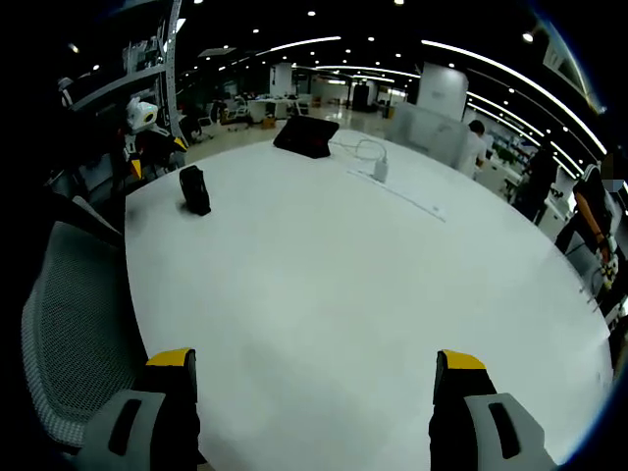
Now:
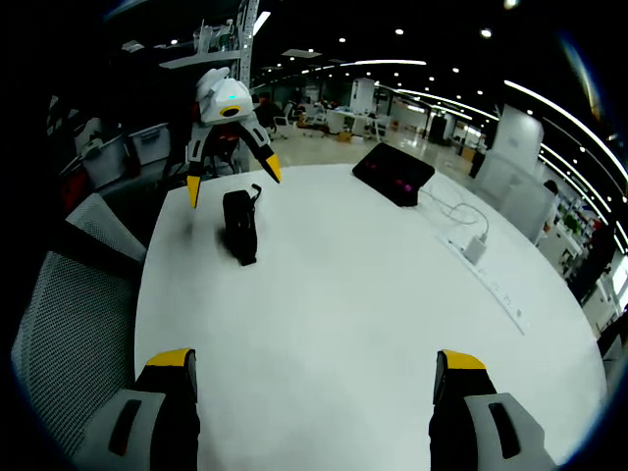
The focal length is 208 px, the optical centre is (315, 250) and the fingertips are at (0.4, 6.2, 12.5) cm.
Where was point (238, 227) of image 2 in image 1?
[196, 189]
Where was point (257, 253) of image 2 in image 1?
[210, 206]
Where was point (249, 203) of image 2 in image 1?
[199, 173]
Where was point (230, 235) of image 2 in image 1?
[189, 200]
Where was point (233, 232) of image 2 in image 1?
[191, 195]
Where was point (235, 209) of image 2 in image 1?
[190, 178]
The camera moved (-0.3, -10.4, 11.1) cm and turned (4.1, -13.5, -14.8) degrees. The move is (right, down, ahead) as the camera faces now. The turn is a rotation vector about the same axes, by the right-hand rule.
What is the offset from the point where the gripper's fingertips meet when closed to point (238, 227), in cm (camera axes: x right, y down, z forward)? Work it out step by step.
Same point in image 1: (196, 189)
Lens distortion: too large to triangulate
Depth by eye ≈ 29.2 cm
Right of the camera ≈ -11.4 cm
Down from the camera ≈ -3.4 cm
From the fingertips = (right, down, depth) − fingertips = (-11.4, -3.4, 29.2) − (0.4, 6.2, 12.5) = (-11.8, -9.6, 16.7) cm
If I closed now, would that point be between the fingertips? no
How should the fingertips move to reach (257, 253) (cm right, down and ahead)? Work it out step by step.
Same point in image 1: (210, 206)
Lens distortion: too large to triangulate
Depth by eye ≈ 31.5 cm
Right of the camera ≈ -9.1 cm
Down from the camera ≈ 0.6 cm
From the fingertips = (right, down, depth) − fingertips = (-9.1, 0.6, 31.5) − (0.4, 6.2, 12.5) = (-9.5, -5.6, 19.0) cm
If I closed now, would that point be between the fingertips? no
